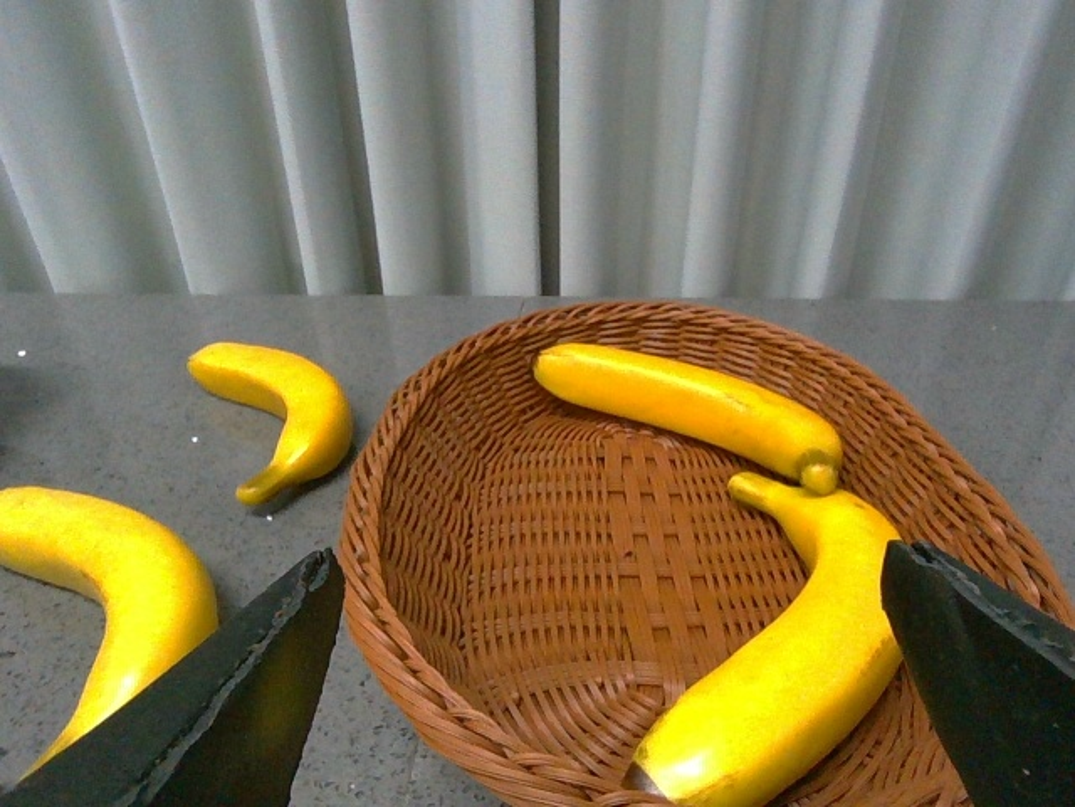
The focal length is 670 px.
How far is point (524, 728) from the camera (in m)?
0.24
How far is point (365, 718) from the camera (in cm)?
25.2
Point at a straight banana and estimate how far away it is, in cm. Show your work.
Pixel: (689, 406)
Endpoints: (545, 350), (840, 458)
Size in pixels = sqrt((840 - 545)^2 + (458 - 350)^2) = 314 px
True size: about 17.5 cm
Depth = focal length * true size / size in pixels = 670 * 17.5 / 314 = 37.3 cm
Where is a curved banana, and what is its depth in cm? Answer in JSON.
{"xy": [790, 675], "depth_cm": 20.6}
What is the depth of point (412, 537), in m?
0.28
